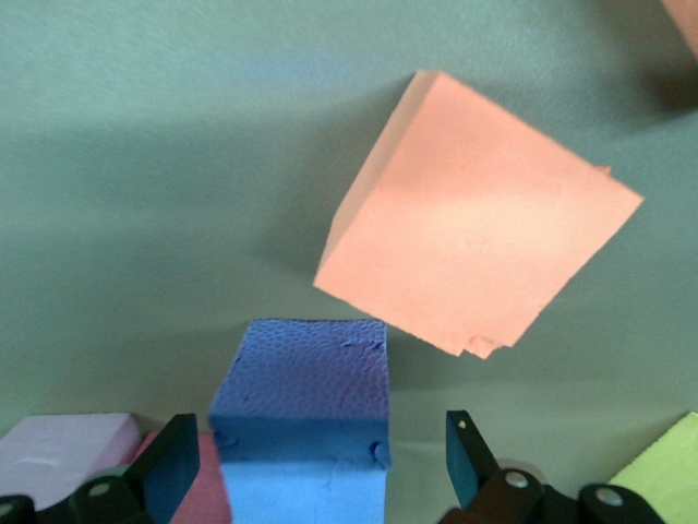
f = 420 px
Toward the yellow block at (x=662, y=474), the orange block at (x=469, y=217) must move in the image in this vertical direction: down.
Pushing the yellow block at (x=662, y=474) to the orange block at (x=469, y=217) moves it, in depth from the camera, closer
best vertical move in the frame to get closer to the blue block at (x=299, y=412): up
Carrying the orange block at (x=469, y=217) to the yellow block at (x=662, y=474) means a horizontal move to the right in the frame.
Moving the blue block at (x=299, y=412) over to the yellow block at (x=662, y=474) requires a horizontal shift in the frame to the right.
